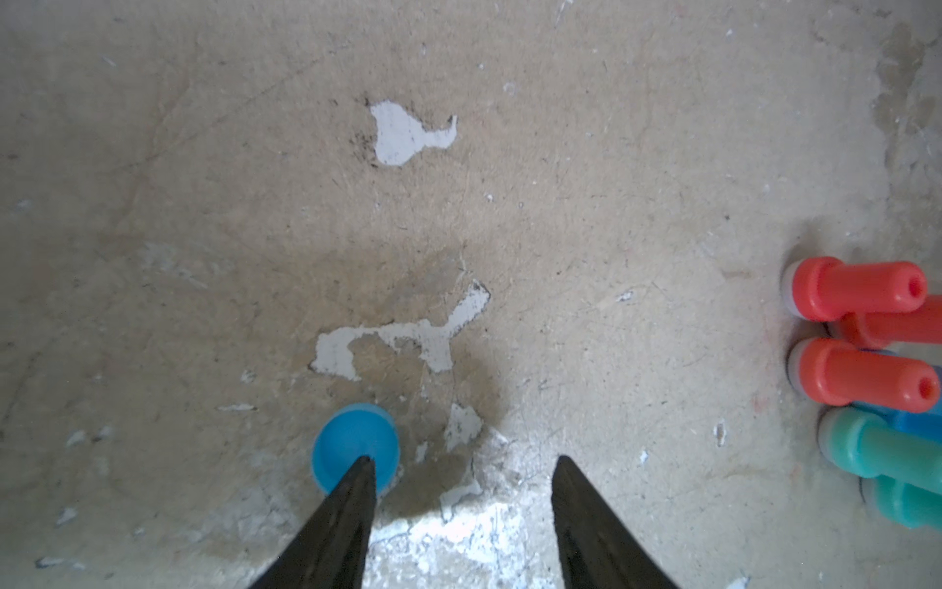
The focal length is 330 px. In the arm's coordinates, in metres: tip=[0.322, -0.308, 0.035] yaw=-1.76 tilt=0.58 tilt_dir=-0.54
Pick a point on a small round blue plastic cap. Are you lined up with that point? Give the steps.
Small round blue plastic cap: pixel (353, 448)
Spot straight below the gripper: (454, 447)
Gap right in the picture ~ -0.033 m
Gap up in the picture ~ 0.006 m
Picture right, in the arm's axes = (cos(yaw), sin(yaw)) = (cos(-1.76), sin(-1.76)) = (-0.188, -0.982)
Picture up, in the arm's axes = (-sin(yaw), cos(yaw)) = (0.982, -0.188)
Move = gap right * picture right + gap up * picture up = -0.033 * (-0.188, -0.982) + 0.006 * (0.982, -0.188) = (0.012, 0.031) m
Target = tip + move = (0.322, -0.308) + (0.012, 0.031) = (0.334, -0.277) m
Length of the move = sqrt(0.012**2 + 0.031**2) = 0.033 m
Lined up (within 0.02 m)? 0.033 >= 0.02, so no
